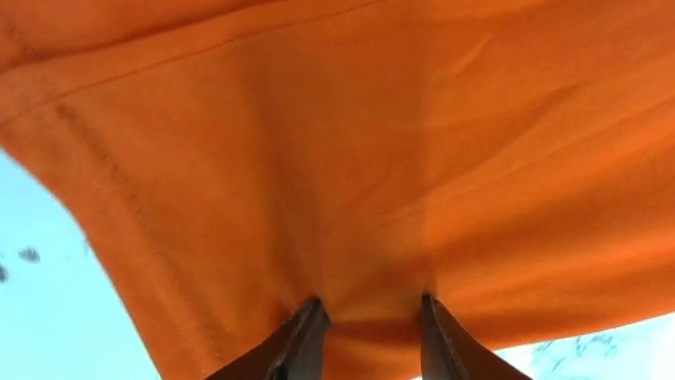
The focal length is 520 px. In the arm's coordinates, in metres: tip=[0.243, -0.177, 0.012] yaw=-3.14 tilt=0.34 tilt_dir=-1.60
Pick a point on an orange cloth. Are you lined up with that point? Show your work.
Orange cloth: at (530, 127)
Going straight down, the gripper lands at: (368, 312)
Error right in the image ≈ 0.039 m
Error up in the image ≈ 0.054 m
Image right, in the arm's axes = (cos(yaw), sin(yaw)) = (cos(-3.14), sin(-3.14)) = (-1.000, -0.002)
Image up, in the arm's axes = (-sin(yaw), cos(yaw)) = (0.002, -1.000)
Move = error right × image right + error up × image up = 0.039 × (-1.000, -0.002) + 0.054 × (0.002, -1.000) = (-0.039, -0.054) m
Target = tip + move = (0.243, -0.177) + (-0.039, -0.054) = (0.204, -0.231) m
Length of the move = √((-0.039)² + (-0.054)²) = 0.067 m
Lined up (within 0.02 m)? 0.067 ≥ 0.02, so no
